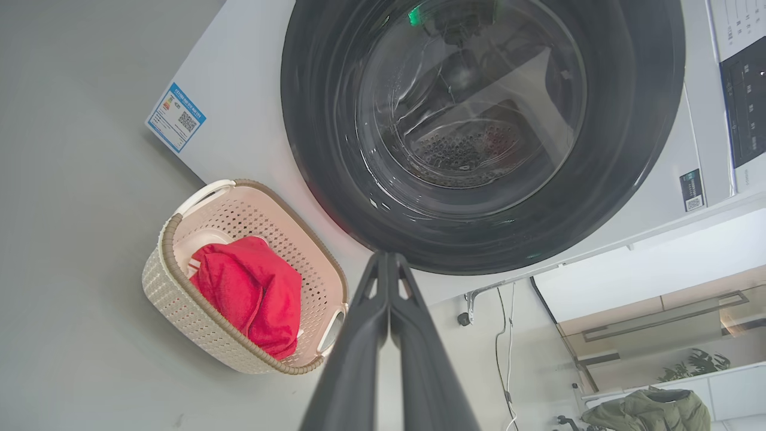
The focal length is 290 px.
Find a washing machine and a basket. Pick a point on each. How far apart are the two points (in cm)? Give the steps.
Washing machine: at (491, 136), depth ~ 39.6 cm
Basket: at (235, 210), depth ~ 46.0 cm
Offset in the image plane ~ 39.4 cm
Depth offset = 46.0 - 39.6 = 6.4 cm
Distance = sqrt(offset in the image plane**2 + depth offset**2) = sqrt(39.4**2 + 6.4**2) = 39.9 cm
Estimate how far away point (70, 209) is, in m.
0.347
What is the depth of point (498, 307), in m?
1.733
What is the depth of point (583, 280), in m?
2.814
